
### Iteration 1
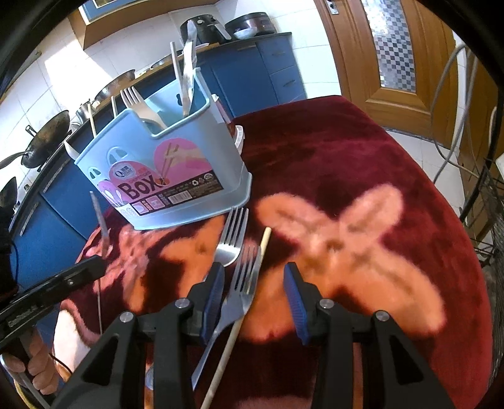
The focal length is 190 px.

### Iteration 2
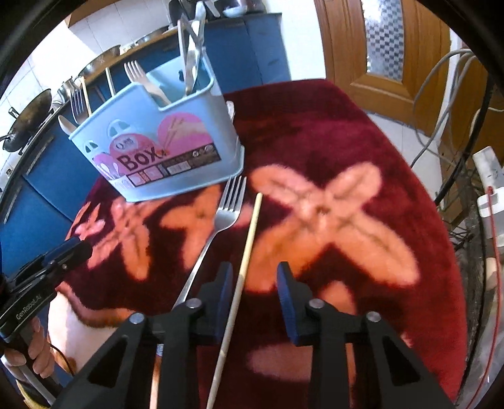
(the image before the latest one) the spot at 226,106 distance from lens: 81.0 cm

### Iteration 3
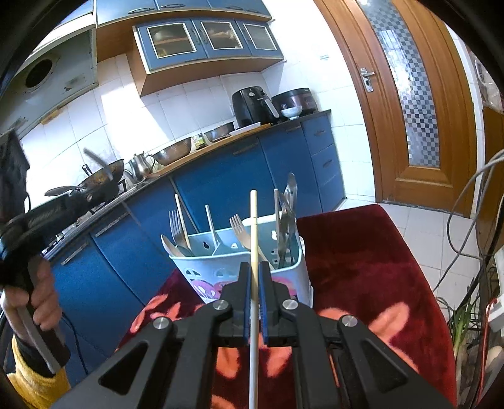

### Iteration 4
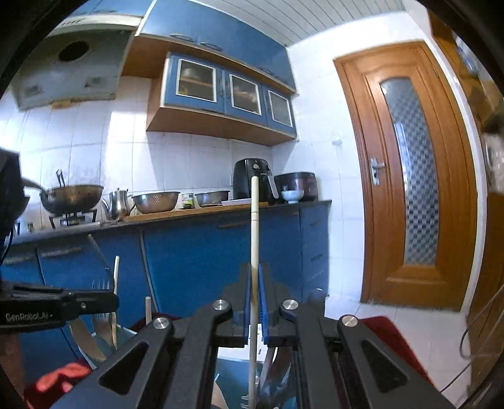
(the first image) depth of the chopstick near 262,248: 14.7 cm

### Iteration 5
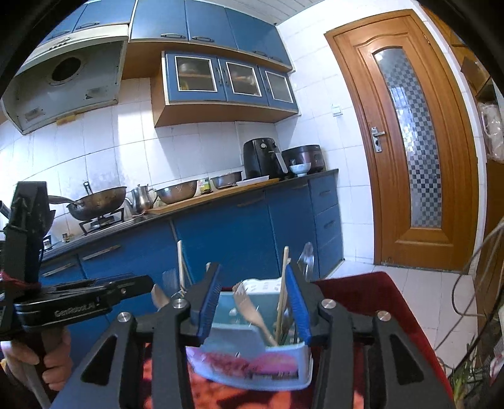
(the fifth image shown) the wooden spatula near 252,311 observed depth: 21.2 cm
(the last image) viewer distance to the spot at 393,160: 101.6 cm

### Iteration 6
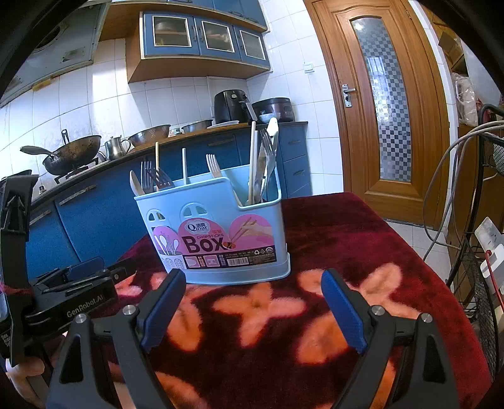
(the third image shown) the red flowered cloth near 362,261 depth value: 30.5 cm
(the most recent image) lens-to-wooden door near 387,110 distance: 93.2 cm
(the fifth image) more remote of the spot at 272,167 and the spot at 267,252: the spot at 272,167
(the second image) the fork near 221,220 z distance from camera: 17.9 cm
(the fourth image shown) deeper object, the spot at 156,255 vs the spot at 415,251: the spot at 415,251
